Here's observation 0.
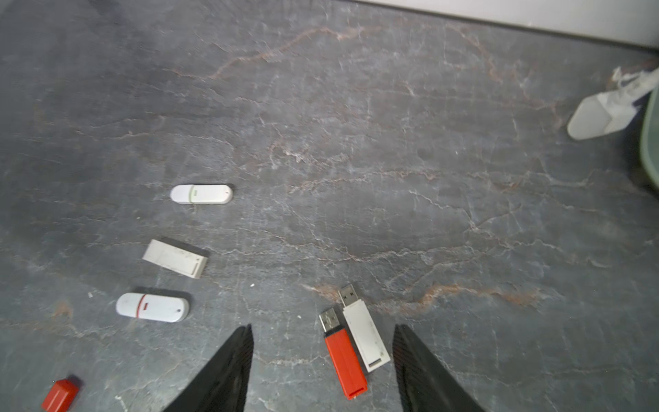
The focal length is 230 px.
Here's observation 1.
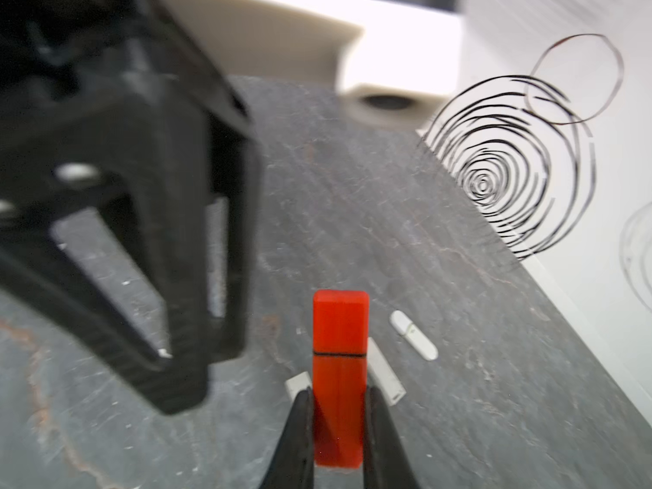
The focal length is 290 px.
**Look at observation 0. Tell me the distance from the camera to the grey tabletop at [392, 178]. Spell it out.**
Eight inches

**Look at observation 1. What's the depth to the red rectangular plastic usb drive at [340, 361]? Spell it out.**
Three inches

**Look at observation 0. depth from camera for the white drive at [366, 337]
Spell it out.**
Seven inches

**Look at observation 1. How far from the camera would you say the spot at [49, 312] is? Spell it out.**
Three inches

